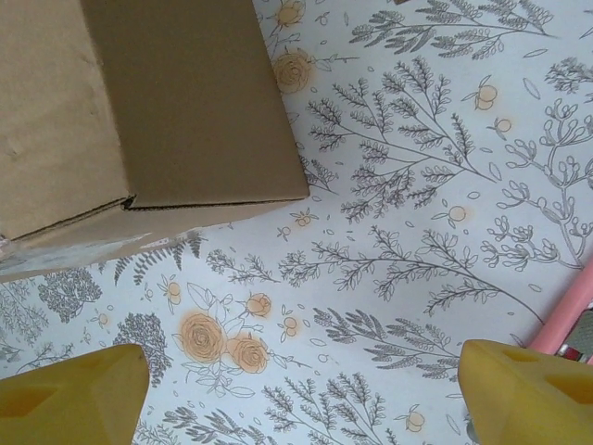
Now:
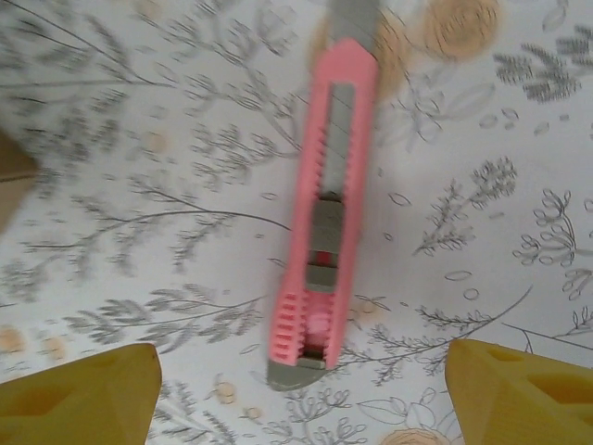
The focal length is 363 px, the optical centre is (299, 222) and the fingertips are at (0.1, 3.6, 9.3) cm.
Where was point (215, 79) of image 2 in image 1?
[533, 189]
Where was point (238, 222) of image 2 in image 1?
[498, 297]
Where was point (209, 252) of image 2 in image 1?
[462, 309]
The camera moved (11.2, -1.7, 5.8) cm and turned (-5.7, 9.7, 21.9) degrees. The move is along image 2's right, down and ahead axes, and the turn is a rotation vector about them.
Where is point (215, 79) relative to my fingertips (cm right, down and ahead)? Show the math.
In image 1: (533, 189)
Lens distortion: small
With the camera's turn undone = (533, 189) rotated by (5.7, -9.7, -21.9) degrees = (426, 88)
Disparity in x = 426 - 215 = 211 px
Pixels from centre = 426 - 299 = 127 px
Depth = (focal length * move right - pixels from centre * move ahead) / disparity = (363 * 11.2 - 127 * 5.8) / 211 = (4065.6 - 736.6) / 211 = 3329 / 211 = 15.8 cm
Right of the camera = (x - centre x) * depth / focal length = (215 - 299) * 15.8 / 363 = -3.7 cm
Down from the camera = (y - centre y) * depth / focal length = (79 - 222) * 15.8 / 363 = -6.2 cm
Offset = (right, down, depth) - fingertips = (-3.7, -6.2, 15.8) - (0.1, 3.6, 9.3) = (-3.8, -9.8, 6.5) cm
If I closed now, would that point be between the fingertips? no
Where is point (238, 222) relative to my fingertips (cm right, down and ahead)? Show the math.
In image 1: (498, 297)
Lens distortion: small
With the camera's turn undone = (498, 297) rotated by (5.7, -9.7, -21.9) degrees = (430, 195)
Disparity in x = 430 - 238 = 192 px
Pixels from centre = 430 - 299 = 131 px
Depth = (focal length * move right - pixels from centre * move ahead) / disparity = (363 * 11.2 - 131 * 5.8) / 192 = (4065.6 - 759.8) / 192 = 3305.8 / 192 = 17.2 cm
Right of the camera = (x - centre x) * depth / focal length = (238 - 299) * 17.2 / 363 = -2.9 cm
Down from the camera = (y - centre y) * depth / focal length = (222 - 222) * 17.2 / 363 = 0.0 cm
Offset = (right, down, depth) - fingertips = (-2.9, 0.0, 17.2) - (0.1, 3.6, 9.3) = (-3.0, -3.6, 7.9) cm
If I closed now, would that point be between the fingertips? no
